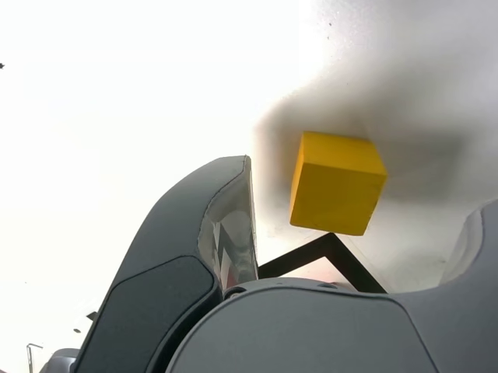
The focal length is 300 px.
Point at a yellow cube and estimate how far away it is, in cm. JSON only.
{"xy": [339, 174], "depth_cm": 14.5}
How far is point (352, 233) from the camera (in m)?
0.163
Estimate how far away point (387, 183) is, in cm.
18.8
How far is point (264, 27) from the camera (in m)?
0.150
